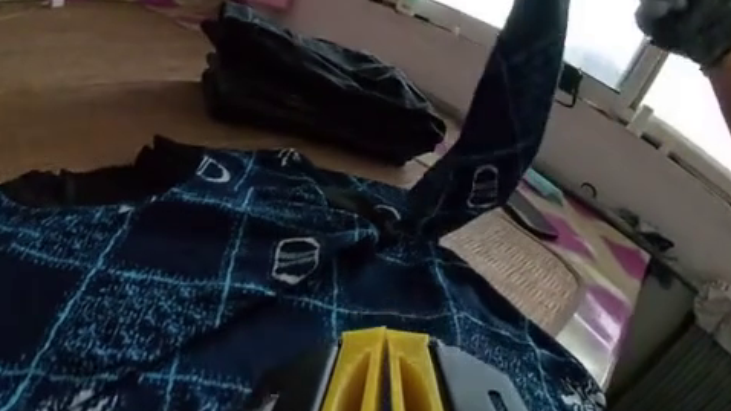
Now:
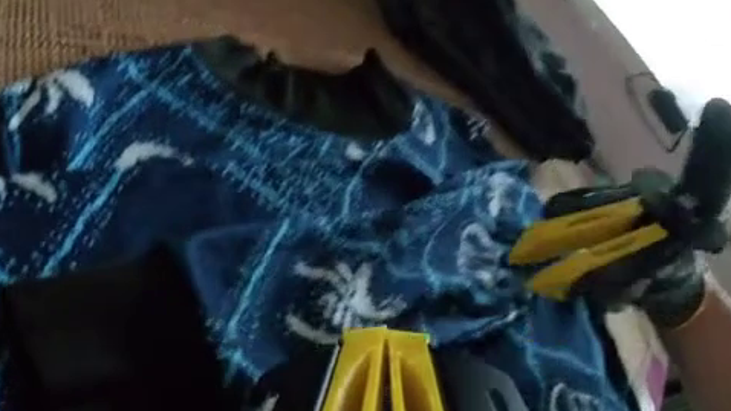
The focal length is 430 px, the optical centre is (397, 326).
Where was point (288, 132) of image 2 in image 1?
[66, 216]
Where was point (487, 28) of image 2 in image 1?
[277, 73]
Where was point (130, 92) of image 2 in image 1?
out of view
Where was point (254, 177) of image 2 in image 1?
[33, 252]
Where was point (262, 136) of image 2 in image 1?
[45, 225]
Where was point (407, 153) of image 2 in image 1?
[193, 197]
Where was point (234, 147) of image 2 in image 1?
[22, 238]
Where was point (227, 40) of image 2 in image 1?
[28, 175]
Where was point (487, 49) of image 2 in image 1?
[287, 90]
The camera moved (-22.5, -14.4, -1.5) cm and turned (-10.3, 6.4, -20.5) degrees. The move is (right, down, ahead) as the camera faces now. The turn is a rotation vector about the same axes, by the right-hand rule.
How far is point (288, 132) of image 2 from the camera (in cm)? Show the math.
In image 1: (66, 216)
Lens distortion: too large to triangulate
Depth by eye ≈ 30.5 cm
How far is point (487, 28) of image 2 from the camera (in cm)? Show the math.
In image 1: (277, 73)
Lens distortion: too large to triangulate
Depth by eye ≈ 56.0 cm
